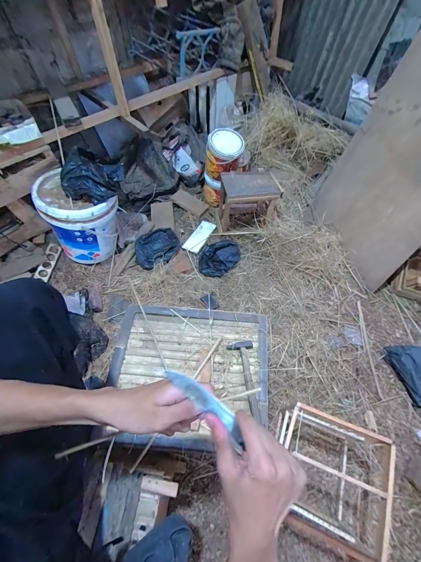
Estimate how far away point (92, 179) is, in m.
0.853
